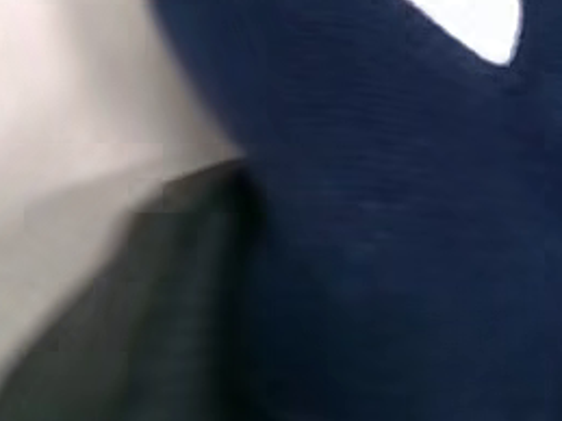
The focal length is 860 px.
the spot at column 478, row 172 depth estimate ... 83 millimetres
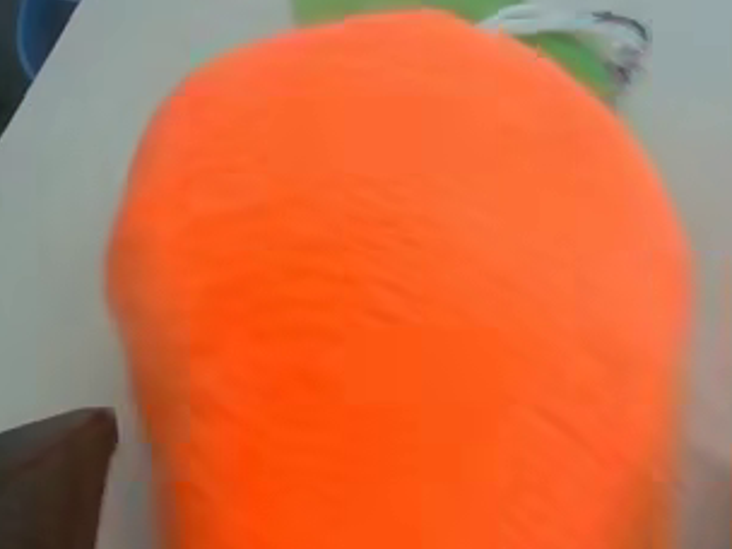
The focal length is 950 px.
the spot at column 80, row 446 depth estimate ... 78 millimetres
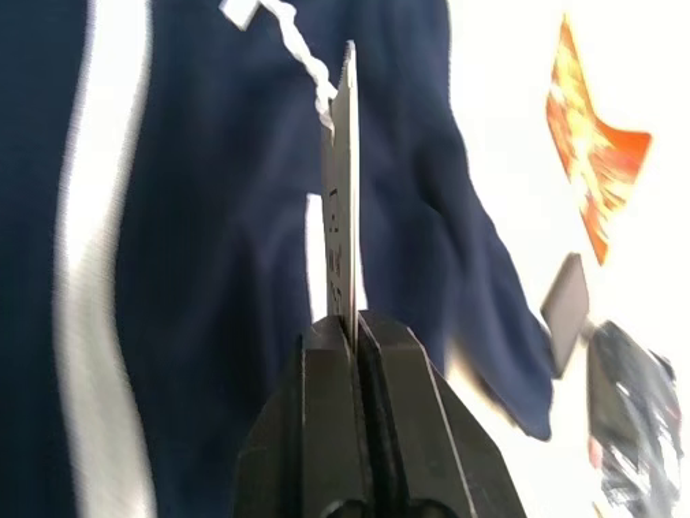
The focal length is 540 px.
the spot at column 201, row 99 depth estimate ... 159 millimetres
